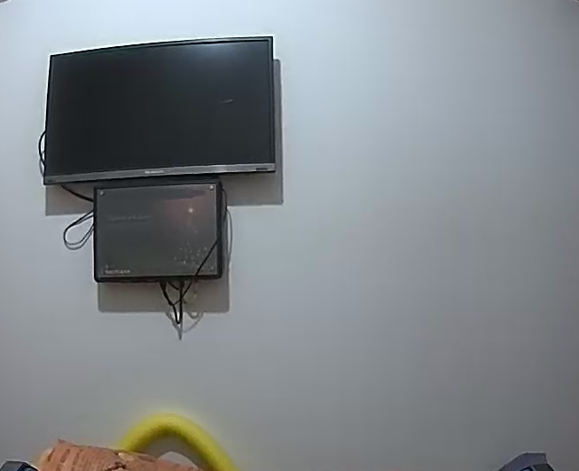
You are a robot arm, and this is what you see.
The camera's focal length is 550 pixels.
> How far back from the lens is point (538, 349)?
About 1684 mm
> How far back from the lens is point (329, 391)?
About 1645 mm
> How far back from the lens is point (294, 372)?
About 1646 mm
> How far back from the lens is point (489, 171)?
About 1721 mm
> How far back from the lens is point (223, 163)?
About 1617 mm
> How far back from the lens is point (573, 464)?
About 1663 mm
